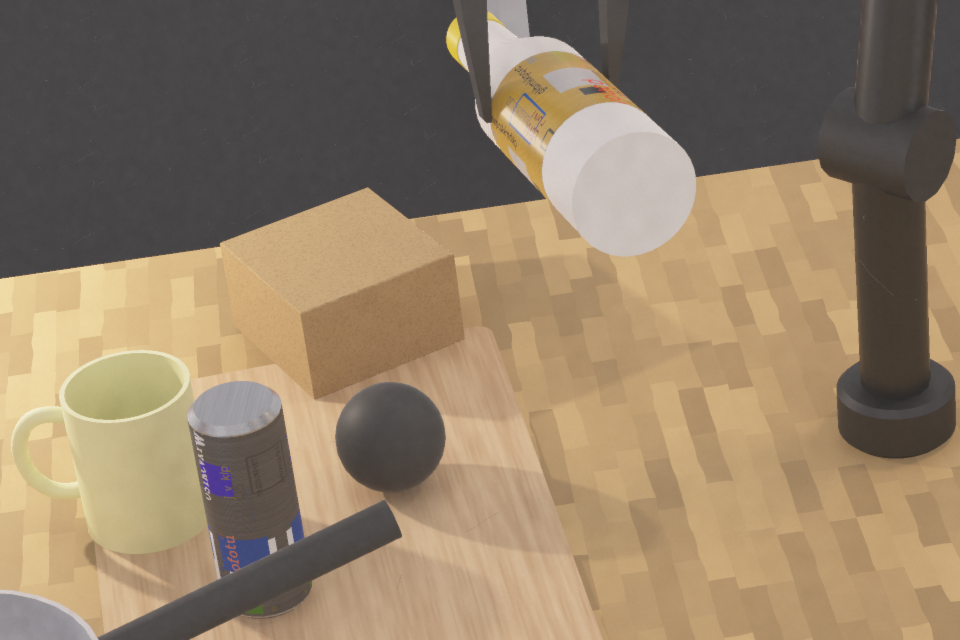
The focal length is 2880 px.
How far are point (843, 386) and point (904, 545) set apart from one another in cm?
12.4

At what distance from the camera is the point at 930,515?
167.2 centimetres

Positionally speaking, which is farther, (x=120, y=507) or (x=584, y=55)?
(x=584, y=55)

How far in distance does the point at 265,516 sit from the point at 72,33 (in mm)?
2820

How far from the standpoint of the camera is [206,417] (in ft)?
5.22

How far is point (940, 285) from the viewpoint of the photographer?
74.16 inches

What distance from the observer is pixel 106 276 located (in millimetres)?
2009

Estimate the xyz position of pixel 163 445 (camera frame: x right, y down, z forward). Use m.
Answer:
(-0.185, 0.073, 1.686)

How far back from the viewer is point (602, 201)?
4.238ft

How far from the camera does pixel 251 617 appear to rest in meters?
1.65

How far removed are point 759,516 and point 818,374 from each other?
154 millimetres

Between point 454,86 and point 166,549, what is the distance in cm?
238.4

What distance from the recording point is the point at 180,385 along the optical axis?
172.7cm

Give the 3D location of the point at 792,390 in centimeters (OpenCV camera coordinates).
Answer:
(19.5, 4.4, 179.7)

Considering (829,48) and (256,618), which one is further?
(829,48)

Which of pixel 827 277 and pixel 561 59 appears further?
pixel 827 277

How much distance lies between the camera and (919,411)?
1705 millimetres
